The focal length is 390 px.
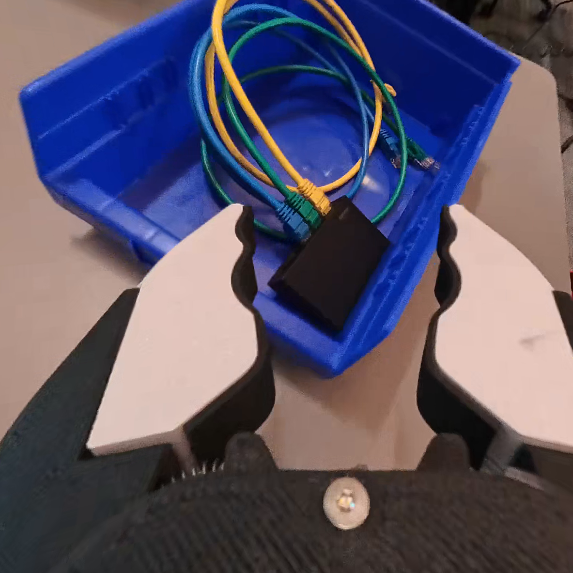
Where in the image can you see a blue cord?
(195, 88)

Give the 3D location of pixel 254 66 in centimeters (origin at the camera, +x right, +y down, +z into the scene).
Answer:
(-2.6, -19.6, 32.4)

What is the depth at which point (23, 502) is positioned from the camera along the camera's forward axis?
0.065 meters

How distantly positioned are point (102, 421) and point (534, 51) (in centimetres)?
235.8

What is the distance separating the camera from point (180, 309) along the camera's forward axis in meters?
0.090

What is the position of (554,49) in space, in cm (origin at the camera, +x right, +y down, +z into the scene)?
(140.5, -124.9, 168.6)

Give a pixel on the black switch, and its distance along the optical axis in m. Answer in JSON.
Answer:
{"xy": [332, 264], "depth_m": 0.264}

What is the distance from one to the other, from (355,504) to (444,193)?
0.223 meters

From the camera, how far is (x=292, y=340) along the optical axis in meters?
0.228

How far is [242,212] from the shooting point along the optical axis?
0.119 m

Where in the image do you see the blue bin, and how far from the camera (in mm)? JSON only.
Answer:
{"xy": [92, 113], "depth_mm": 234}

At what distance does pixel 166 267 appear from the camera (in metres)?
0.102

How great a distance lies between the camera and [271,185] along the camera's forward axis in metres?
0.289

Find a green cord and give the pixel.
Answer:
(401, 138)

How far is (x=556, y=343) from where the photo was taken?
0.235ft

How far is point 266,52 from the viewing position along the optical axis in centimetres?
32.7

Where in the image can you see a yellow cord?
[219,34]
